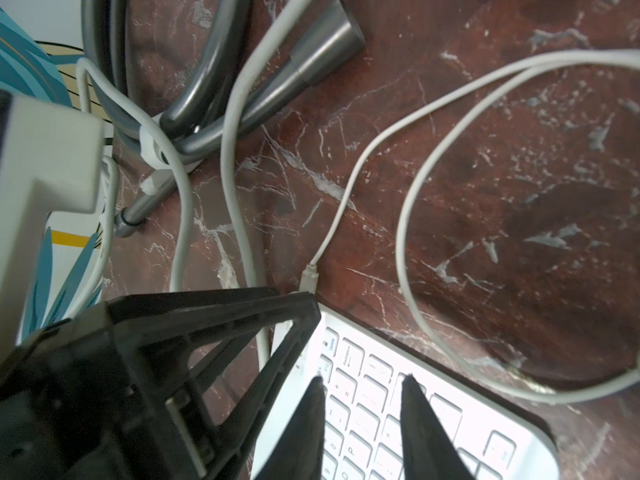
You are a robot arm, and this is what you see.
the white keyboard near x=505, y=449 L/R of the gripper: right
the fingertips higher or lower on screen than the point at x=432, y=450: higher
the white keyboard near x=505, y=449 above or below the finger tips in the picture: below
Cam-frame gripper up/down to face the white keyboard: down
